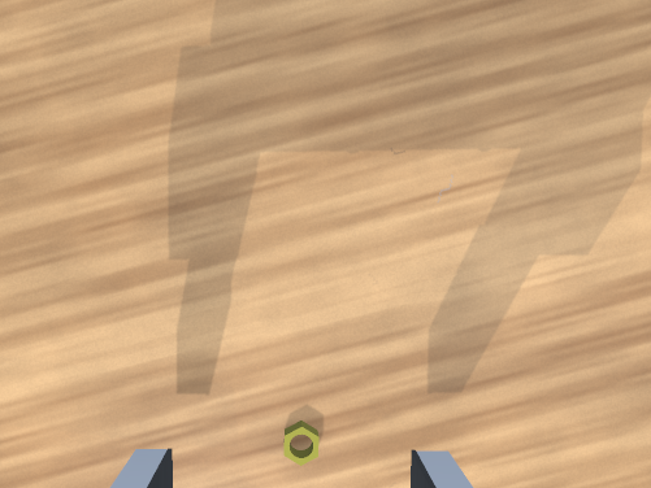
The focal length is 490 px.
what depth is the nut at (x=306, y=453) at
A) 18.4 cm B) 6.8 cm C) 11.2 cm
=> A) 18.4 cm
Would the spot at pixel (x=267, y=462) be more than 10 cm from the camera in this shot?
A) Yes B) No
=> A) Yes
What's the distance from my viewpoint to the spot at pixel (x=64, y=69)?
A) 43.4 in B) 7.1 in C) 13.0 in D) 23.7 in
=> B) 7.1 in
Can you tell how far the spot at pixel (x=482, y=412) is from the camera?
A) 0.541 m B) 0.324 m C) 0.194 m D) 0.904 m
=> C) 0.194 m
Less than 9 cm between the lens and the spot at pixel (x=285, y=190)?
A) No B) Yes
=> A) No
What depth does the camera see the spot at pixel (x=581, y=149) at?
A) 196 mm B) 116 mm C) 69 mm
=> A) 196 mm
